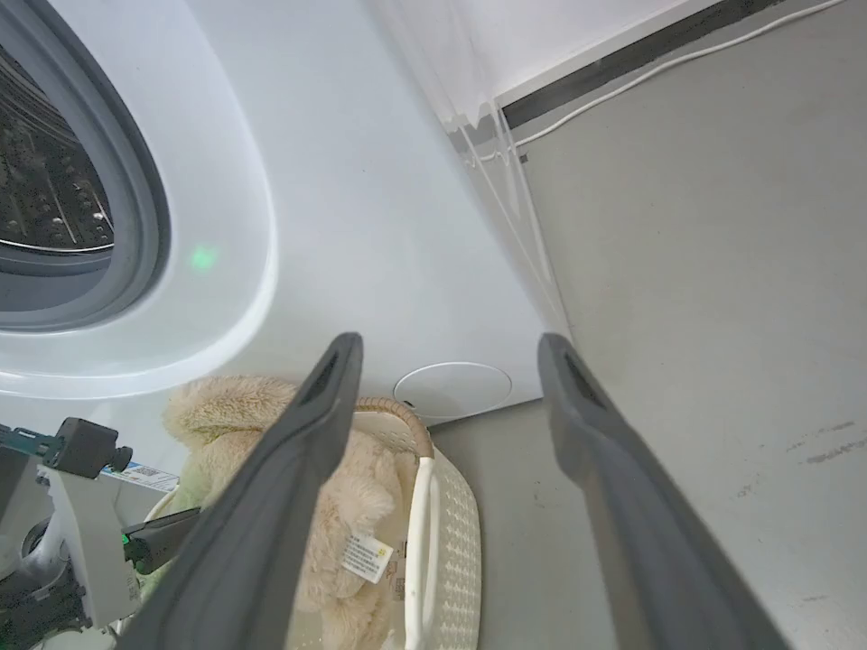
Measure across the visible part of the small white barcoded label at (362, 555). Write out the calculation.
Real size ≈ 3.7 cm
Endpoints: (346, 547), (386, 567)
Size in pixels = sqrt((386 - 346)^2 + (567 - 547)^2) = 45 px
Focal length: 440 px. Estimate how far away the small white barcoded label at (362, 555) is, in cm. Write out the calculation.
Distance = focal length * real size / size in pixels = 440 * 3.7 / 45 = 36.2 cm
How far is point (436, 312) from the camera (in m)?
0.326
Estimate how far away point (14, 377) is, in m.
0.405
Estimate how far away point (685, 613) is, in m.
0.054
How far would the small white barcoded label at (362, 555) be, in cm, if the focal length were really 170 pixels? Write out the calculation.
Distance = focal length * real size / size in pixels = 170 * 3.7 / 45 = 14.0 cm
